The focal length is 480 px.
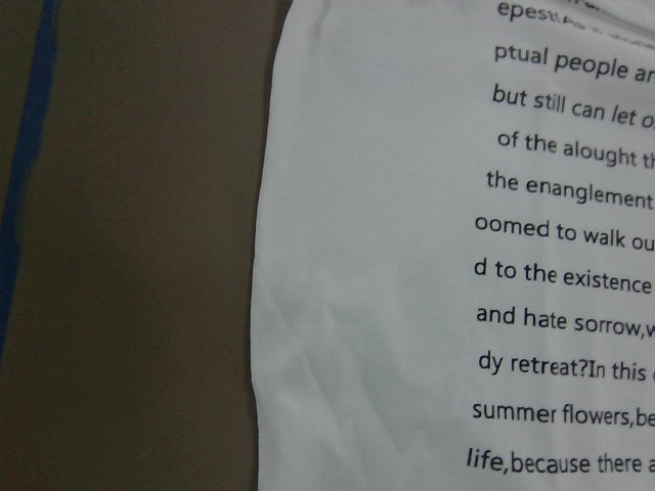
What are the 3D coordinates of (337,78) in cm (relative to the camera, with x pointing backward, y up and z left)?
(-22.9, 8.2, -0.4)

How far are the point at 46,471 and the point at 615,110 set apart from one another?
0.319 meters

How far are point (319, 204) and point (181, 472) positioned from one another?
0.435 ft

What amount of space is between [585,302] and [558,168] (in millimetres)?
69

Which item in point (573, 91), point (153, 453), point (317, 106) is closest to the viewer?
point (153, 453)

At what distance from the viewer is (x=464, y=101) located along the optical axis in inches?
9.32

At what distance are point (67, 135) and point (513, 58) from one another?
216mm

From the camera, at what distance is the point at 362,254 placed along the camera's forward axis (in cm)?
22.3

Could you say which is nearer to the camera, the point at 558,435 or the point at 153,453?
the point at 153,453

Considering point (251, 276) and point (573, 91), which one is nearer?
point (251, 276)

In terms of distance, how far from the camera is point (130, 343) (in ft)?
0.678

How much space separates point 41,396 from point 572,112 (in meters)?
0.284

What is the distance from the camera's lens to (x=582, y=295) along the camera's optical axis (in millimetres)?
238

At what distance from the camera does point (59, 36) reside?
211 millimetres

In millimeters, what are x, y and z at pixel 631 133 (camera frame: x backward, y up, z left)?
(-251, 61, -161)

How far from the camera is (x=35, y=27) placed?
20.9 cm

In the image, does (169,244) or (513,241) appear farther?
(513,241)

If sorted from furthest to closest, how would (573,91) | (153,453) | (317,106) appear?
(573,91), (317,106), (153,453)

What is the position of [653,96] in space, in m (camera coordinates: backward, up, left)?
(-0.251, 0.081, -0.173)

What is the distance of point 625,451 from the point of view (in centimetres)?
23.1

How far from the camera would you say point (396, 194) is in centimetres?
22.8

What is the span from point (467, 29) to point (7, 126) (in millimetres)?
219

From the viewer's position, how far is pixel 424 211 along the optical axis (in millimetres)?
230
